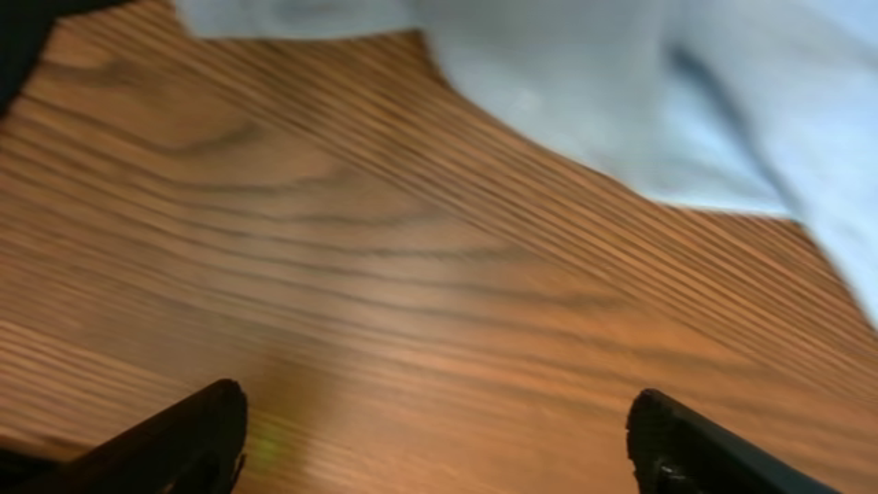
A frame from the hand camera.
Query: How far is the pale blue cloth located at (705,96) from the fingertips, broken down into sideways, up-down and forward-back?
(A) right 7.9 cm / up 5.5 cm / forward 6.6 cm (B) right 7.9 cm / down 5.5 cm / forward 6.6 cm (C) left 7.9 cm / down 5.5 cm / forward 6.6 cm (D) left 7.9 cm / up 5.5 cm / forward 6.6 cm
Result: A
